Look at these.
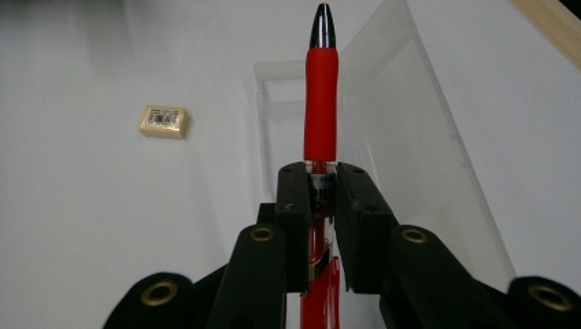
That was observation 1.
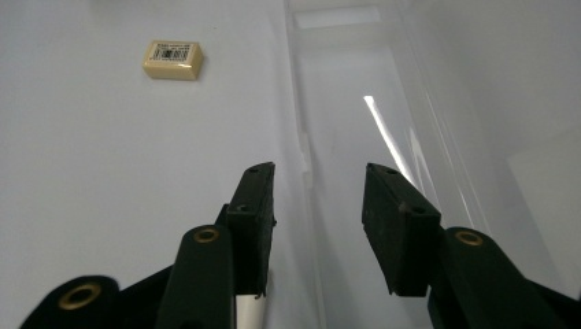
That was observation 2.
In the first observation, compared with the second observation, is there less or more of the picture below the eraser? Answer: less
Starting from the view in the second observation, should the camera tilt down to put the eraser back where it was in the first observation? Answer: no
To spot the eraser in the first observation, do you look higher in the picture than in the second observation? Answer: no
